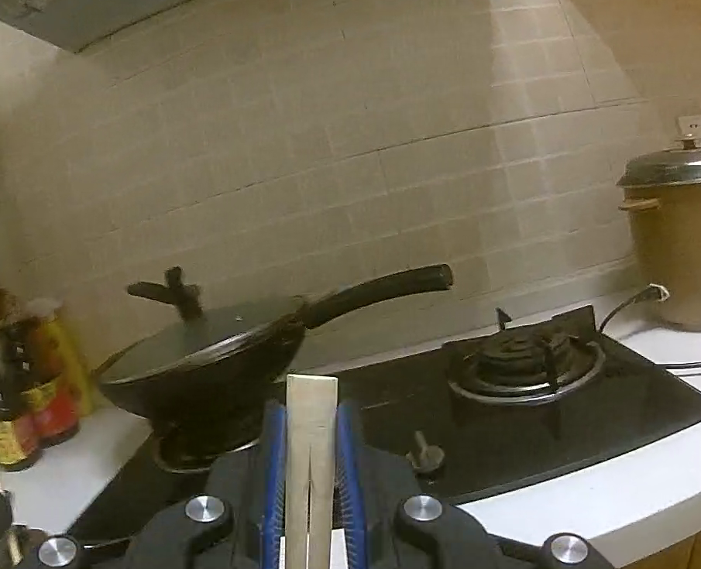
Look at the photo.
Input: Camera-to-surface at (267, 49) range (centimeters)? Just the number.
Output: 80.8
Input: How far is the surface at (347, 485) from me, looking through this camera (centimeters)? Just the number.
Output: 9.0
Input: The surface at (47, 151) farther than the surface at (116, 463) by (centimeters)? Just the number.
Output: 22.7
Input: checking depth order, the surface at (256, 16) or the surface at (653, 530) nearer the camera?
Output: surface at (653, 530)
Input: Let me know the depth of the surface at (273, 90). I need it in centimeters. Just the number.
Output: 82.1
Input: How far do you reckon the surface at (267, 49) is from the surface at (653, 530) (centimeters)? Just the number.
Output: 91.1
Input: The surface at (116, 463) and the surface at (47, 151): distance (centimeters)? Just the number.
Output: 67.2
